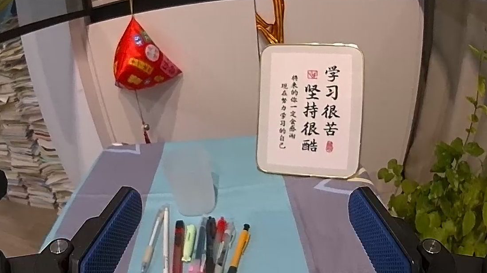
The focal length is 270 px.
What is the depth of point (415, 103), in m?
0.835
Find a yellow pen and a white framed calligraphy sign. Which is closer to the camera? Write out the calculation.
Yellow pen: pixel (244, 236), depth ≈ 36.7 cm
White framed calligraphy sign: pixel (311, 94), depth ≈ 48.3 cm
Comparison: 36.7 < 48.3
Closer: yellow pen
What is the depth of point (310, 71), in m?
0.482
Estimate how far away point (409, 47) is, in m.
0.748
